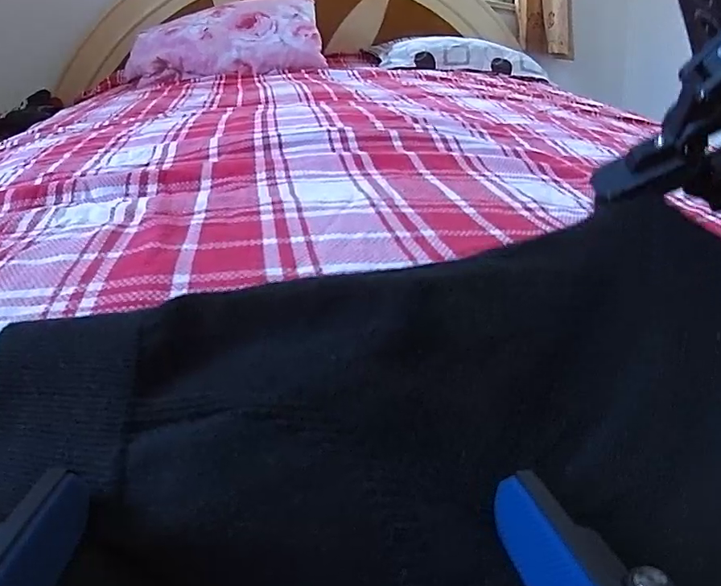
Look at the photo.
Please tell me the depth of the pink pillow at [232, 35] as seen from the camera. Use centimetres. About 113.4 centimetres
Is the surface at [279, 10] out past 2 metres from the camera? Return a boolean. False
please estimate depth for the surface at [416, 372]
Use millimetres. About 123 millimetres
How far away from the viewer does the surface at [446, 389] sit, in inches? About 4.7 inches
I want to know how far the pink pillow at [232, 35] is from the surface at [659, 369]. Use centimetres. About 129.1 centimetres
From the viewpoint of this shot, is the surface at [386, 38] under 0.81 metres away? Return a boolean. False
